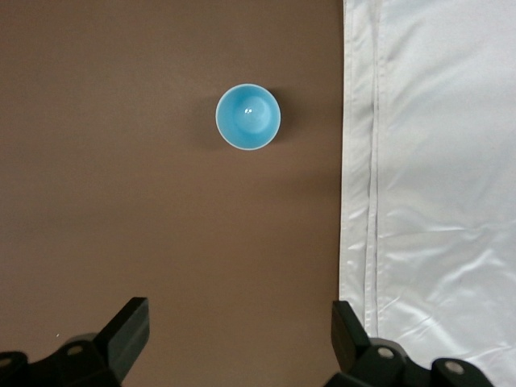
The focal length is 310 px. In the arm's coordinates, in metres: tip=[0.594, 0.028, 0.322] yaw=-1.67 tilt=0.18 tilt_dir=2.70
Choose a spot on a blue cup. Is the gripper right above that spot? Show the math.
Blue cup: pixel (247, 116)
Spot straight below the gripper: (266, 184)
Error right in the image ≈ -0.024 m
Error up in the image ≈ 0.099 m
Image right, in the arm's axes = (cos(yaw), sin(yaw)) = (cos(-1.67), sin(-1.67)) = (-0.099, -0.995)
Image up, in the arm's axes = (-sin(yaw), cos(yaw)) = (0.995, -0.099)
Move = error right × image right + error up × image up = -0.024 × (-0.099, -0.995) + 0.099 × (0.995, -0.099) = (0.101, 0.014) m
Target = tip + move = (0.594, 0.028) + (0.101, 0.014) = (0.695, 0.042) m
Distance to move = √(0.101² + 0.014²) = 0.102 m
Lined up (within 0.02 m)? 0.102 ≥ 0.02, so no
